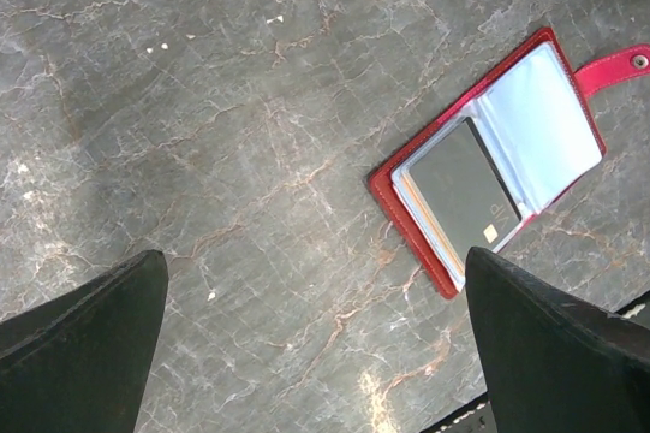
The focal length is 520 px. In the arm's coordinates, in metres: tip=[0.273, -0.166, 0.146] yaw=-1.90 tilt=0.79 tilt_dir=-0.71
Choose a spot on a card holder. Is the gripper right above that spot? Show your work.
Card holder: at (455, 191)
Where the gripper would land: (224, 189)
Error right in the picture ≈ 0.140 m
Error up in the picture ≈ -0.009 m
Picture right, in the arm's axes = (cos(yaw), sin(yaw)) = (cos(-1.90), sin(-1.90)) = (-0.323, -0.946)
Picture up, in the arm's axes = (-sin(yaw), cos(yaw)) = (0.946, -0.323)
Move = error right · picture right + error up · picture up = 0.140 · (-0.323, -0.946) + (-0.009) · (0.946, -0.323) = (-0.054, -0.130) m
New position = tip + move = (0.273, -0.166) + (-0.054, -0.130) = (0.219, -0.296) m
Distance to move = √((-0.054)² + (-0.130)²) = 0.141 m
Lined up (within 0.02 m)? 0.141 ≥ 0.02, so no
